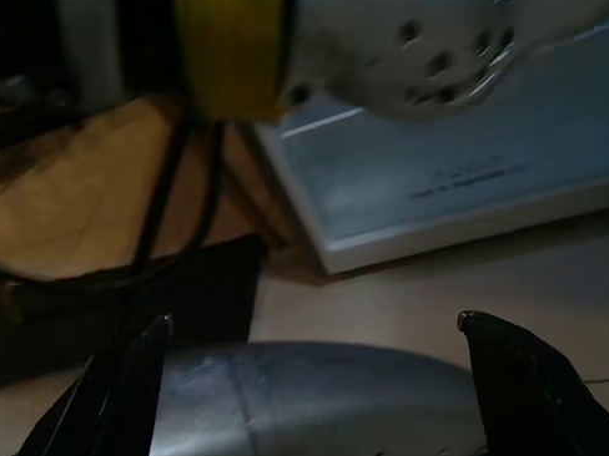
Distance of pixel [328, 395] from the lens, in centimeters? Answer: 23.2 cm
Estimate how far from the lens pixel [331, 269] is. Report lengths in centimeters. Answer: 84.0 cm
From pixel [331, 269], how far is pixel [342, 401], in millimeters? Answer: 608 mm
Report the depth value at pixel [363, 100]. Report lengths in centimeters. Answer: 16.5 cm
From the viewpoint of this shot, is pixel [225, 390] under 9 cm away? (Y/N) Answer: N
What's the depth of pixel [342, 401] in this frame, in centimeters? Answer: 23.3 cm
